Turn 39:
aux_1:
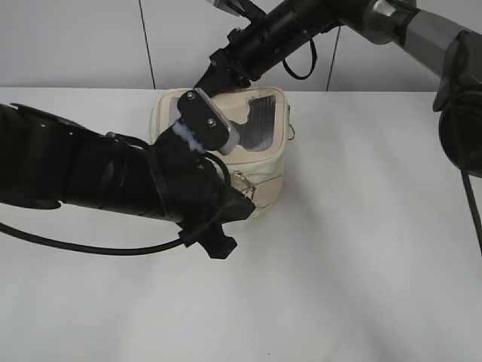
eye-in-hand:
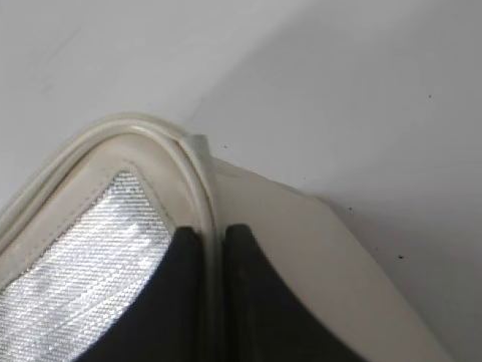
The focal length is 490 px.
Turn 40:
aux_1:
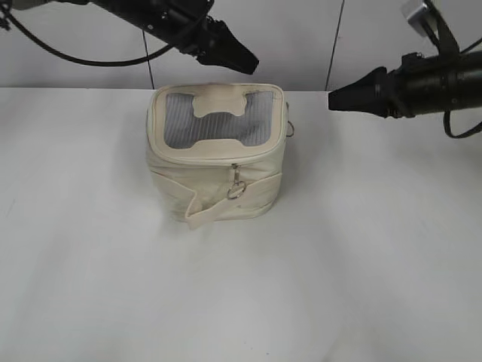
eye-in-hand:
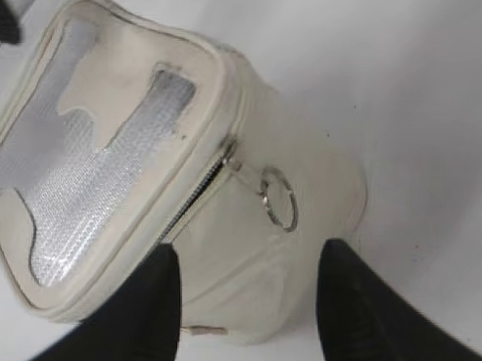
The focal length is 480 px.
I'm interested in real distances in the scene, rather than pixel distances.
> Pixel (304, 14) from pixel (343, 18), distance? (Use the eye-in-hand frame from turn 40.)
1.2 inches.
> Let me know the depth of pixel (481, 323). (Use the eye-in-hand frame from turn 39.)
7.2 inches.
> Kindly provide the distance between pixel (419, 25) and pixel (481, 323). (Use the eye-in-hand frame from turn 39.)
5.0 inches.
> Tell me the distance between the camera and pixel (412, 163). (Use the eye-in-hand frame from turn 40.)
9.4 inches.
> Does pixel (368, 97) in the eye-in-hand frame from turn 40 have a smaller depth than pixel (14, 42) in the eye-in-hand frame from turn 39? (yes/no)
Yes.
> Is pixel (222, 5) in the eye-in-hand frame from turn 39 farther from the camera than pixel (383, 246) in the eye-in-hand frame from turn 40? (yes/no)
Yes.
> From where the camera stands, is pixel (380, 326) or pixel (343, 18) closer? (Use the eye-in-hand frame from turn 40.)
Pixel (380, 326).
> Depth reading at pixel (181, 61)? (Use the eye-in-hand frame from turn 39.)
11.2 inches.
